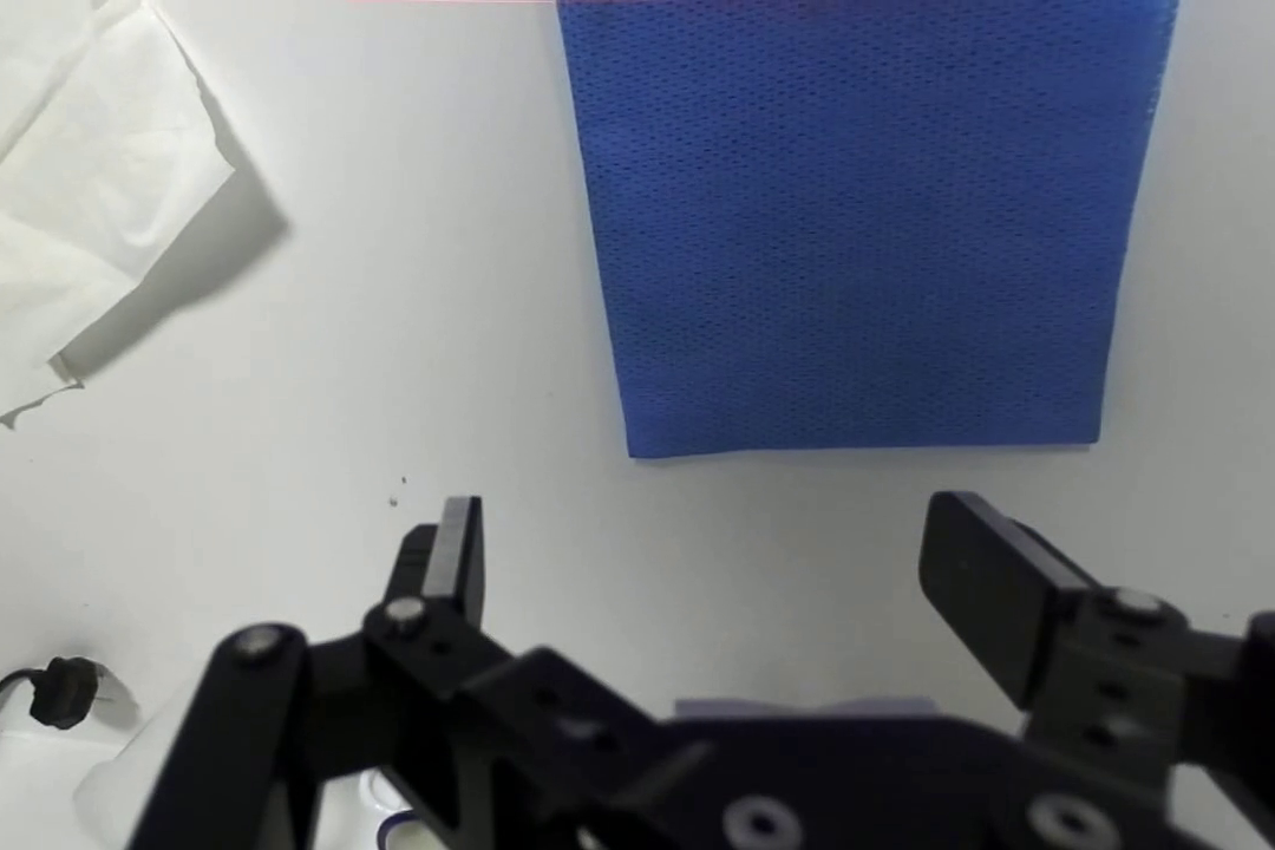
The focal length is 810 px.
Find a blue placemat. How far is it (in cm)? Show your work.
Position in the image: (864, 157)
Edge pixels: (594, 228), (1128, 228)
Size in the image = 1128 - 594 = 534 px
Actual size ≈ 19.3 cm
Distance = focal length · actual size / size in the image = 810 · 19.3 / 534 = 29.3 cm
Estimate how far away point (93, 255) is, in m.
0.388
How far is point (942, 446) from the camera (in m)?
0.351
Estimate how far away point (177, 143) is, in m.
0.343
